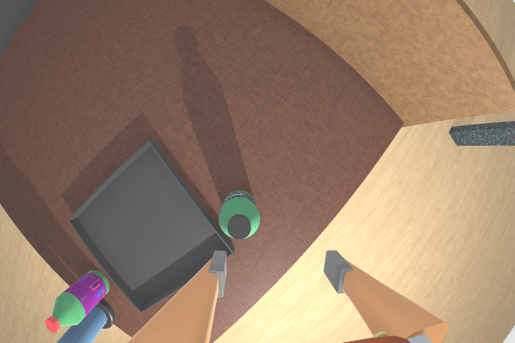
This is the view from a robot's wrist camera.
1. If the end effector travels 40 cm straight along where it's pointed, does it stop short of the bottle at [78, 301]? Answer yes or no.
No.
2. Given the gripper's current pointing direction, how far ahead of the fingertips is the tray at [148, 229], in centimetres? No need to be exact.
Roughly 30 cm.
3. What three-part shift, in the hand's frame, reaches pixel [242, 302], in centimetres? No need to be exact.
Left: 2 cm; down: 24 cm; forward: 30 cm.
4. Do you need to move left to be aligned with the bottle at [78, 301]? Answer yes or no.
Yes.
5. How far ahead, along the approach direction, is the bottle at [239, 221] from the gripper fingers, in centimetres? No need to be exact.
Roughly 16 cm.
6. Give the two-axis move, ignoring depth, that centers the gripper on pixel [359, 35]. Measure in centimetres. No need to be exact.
Right: 18 cm; up: 28 cm.
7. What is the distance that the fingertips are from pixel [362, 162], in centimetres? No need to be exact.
Roughly 39 cm.
